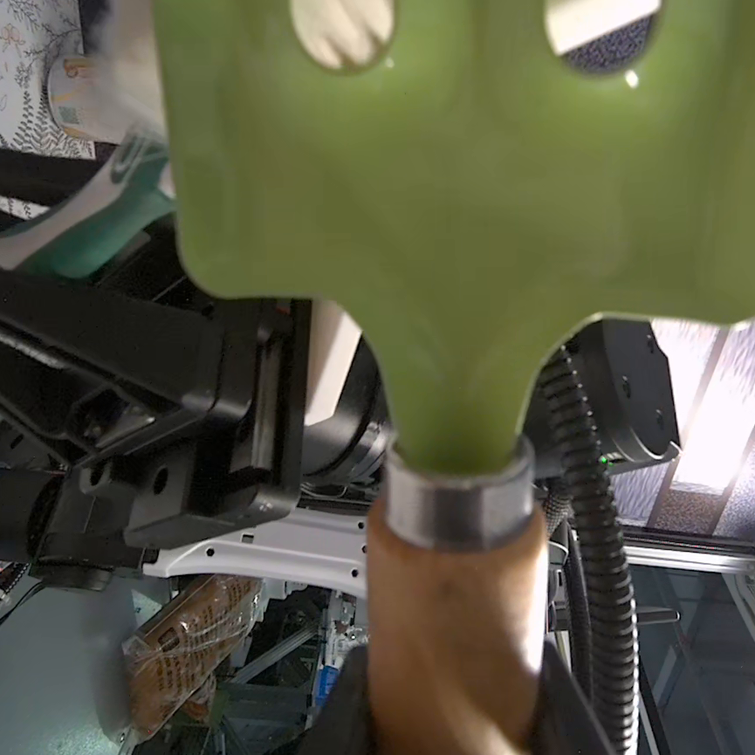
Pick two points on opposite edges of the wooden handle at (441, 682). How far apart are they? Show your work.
True size ~ 2.3 cm
Edge pixels: (367, 682), (538, 682)
Apparent size = 538 - 367 = 171 px
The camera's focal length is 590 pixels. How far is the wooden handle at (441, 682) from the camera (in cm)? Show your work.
Depth = focal length * true size / apparent size = 590 * 2.3 / 171 = 7.9 cm
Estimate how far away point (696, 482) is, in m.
0.82
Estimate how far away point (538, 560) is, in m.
0.08
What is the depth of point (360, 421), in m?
0.20
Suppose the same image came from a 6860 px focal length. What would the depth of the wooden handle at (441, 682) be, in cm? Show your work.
Depth = focal length * true size / apparent size = 6860 * 2.3 / 171 = 92.3 cm
